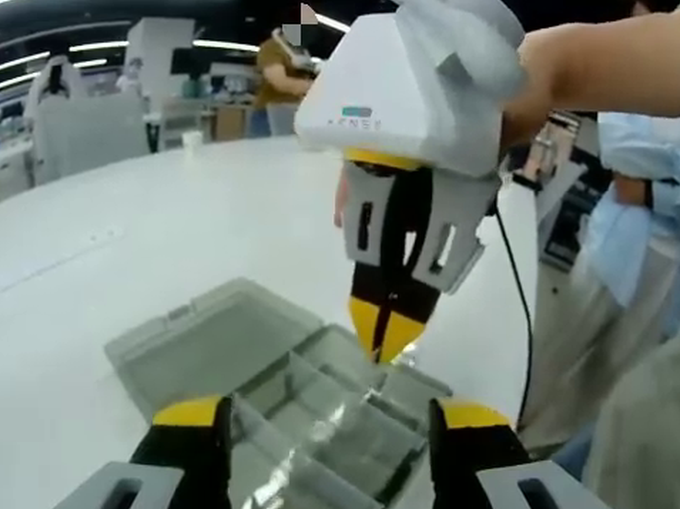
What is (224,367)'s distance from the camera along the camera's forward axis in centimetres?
21.9

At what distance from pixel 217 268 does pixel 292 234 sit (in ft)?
0.478

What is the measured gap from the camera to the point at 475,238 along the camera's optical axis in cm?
13.4

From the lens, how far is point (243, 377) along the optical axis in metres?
0.213

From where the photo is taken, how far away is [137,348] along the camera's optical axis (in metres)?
0.210

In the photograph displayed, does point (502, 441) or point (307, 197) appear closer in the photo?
point (502, 441)

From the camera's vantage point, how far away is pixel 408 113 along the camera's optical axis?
0.075m

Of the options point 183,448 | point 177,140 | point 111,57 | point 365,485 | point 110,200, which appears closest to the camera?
point 183,448

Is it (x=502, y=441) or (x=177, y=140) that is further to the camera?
(x=177, y=140)

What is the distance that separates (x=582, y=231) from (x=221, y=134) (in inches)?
172.28

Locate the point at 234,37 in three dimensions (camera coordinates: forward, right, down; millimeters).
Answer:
(3600, -1570, -3396)

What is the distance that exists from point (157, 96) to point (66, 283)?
14.788 feet

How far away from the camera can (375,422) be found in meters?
0.176

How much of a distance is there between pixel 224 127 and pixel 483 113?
4233 mm

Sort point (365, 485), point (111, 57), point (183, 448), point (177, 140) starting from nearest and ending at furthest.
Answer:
1. point (183, 448)
2. point (365, 485)
3. point (177, 140)
4. point (111, 57)

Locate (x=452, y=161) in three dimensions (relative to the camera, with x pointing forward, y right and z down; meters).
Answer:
(0.085, 0.034, -0.028)

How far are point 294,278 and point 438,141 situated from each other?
316 mm

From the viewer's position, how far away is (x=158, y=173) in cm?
70.7

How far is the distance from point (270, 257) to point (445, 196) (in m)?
0.312

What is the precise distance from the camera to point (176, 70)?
2.814 metres

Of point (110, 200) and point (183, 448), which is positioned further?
point (110, 200)

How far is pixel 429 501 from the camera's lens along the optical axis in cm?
15.6

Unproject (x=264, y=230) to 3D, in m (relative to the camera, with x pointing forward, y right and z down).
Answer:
(0.476, -0.121, -0.040)
